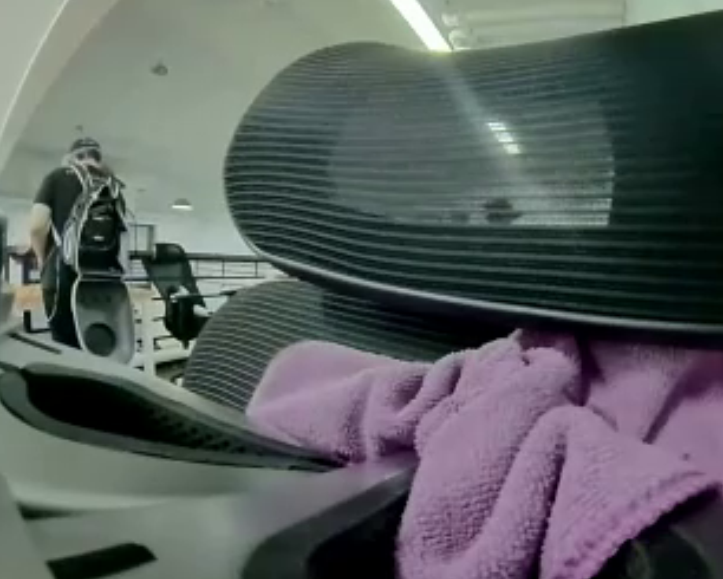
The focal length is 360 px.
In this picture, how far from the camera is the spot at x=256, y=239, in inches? 6.8 inches.
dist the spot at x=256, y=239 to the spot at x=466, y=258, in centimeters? 10.4 centimeters.
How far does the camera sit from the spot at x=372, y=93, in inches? 5.9 inches.
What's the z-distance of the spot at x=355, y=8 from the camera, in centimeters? 277.4 centimeters.
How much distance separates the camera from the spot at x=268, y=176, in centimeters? 16.9 centimeters.
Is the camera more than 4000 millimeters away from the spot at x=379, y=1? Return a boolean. False
